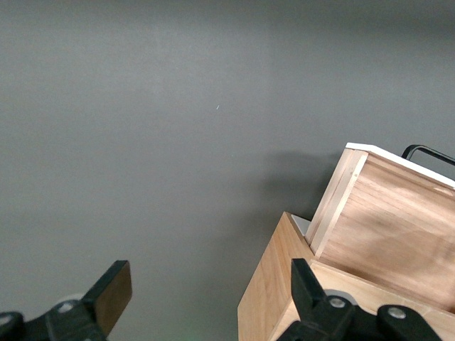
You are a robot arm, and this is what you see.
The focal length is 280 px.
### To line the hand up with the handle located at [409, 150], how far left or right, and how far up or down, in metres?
right by 0.280 meters and up by 0.074 meters

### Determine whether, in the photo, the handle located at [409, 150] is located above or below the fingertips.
above

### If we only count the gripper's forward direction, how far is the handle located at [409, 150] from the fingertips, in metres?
0.254 meters

